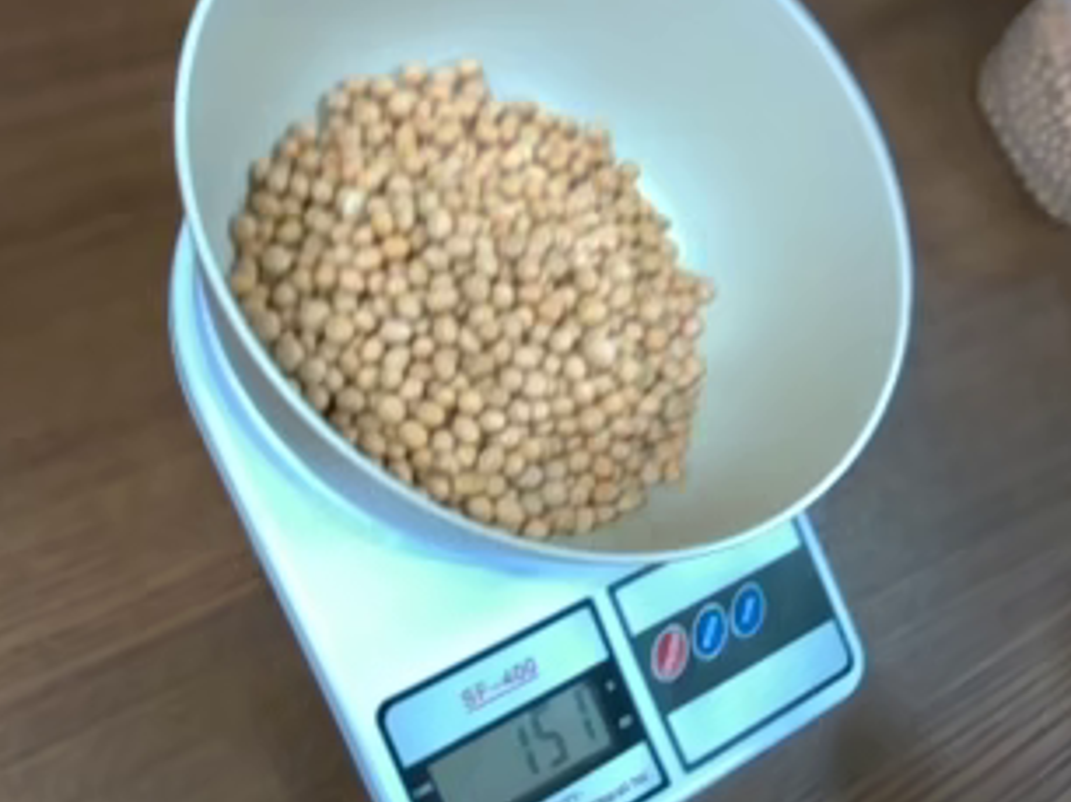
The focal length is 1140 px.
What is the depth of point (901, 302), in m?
0.259
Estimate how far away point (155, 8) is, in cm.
32.9
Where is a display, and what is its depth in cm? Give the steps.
Location: (547, 737)
Opposite edges: (445, 800), (600, 711)
Span in the image = √((600 − 445)² + (800 − 711)²) = 179 px
True span ≈ 4.8 cm
Distance = focal length × true span / span in the image = 1140 × 4.8 / 179 = 30.6 cm
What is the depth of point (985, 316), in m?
0.412
